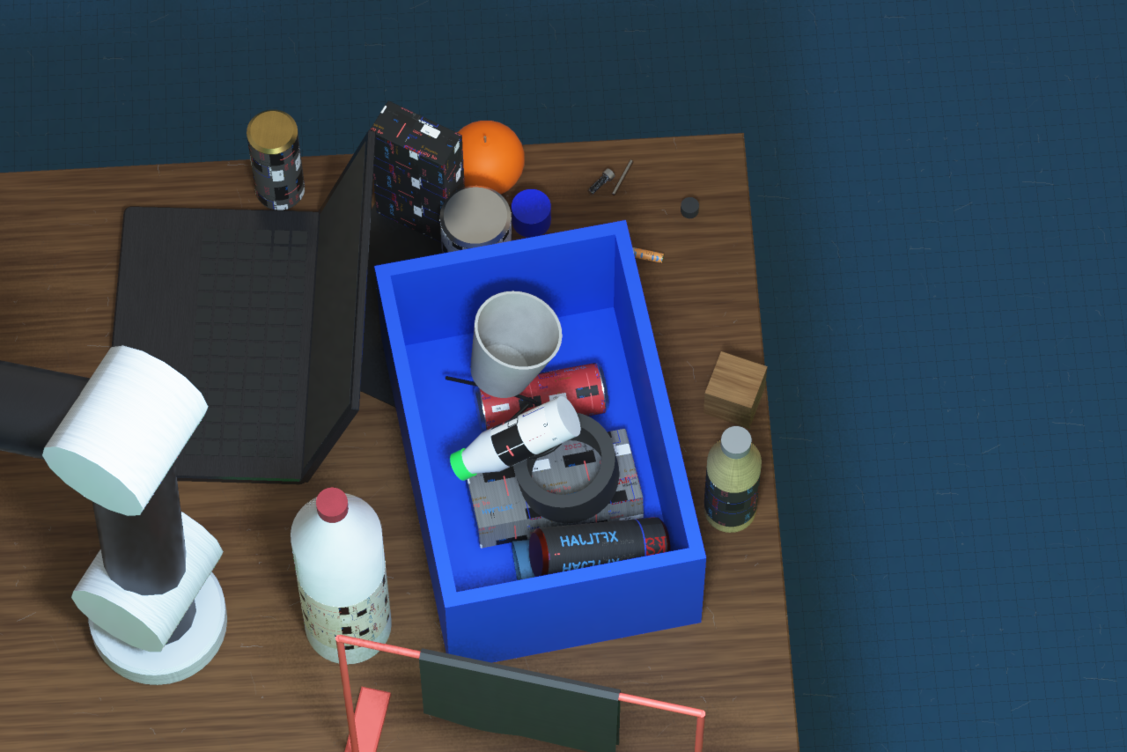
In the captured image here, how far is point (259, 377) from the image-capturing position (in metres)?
4.181

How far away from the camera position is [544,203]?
424.6 cm

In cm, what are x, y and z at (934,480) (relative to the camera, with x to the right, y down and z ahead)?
(46.2, 13.0, 499.4)

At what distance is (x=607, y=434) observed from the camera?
4.040 metres

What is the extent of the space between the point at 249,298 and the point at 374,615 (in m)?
0.428

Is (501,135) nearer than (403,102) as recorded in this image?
Yes

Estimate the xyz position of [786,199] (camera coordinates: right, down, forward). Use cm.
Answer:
(28.7, -22.7, 516.3)

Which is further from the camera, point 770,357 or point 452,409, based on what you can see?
point 770,357

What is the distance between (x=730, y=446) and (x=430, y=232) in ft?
1.533

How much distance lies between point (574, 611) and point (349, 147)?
53.53 inches

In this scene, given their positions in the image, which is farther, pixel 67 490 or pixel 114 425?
pixel 67 490

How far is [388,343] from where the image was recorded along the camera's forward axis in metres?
4.063

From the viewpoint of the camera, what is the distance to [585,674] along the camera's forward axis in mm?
4053

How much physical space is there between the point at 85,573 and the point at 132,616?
7.2 cm

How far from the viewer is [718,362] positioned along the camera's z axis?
13.603 ft

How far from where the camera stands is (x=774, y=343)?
5.075 m

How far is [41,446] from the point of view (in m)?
3.641

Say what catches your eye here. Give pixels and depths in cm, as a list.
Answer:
- battery [648, 254]: 424.5 cm
- bolt [601, 180]: 428.4 cm
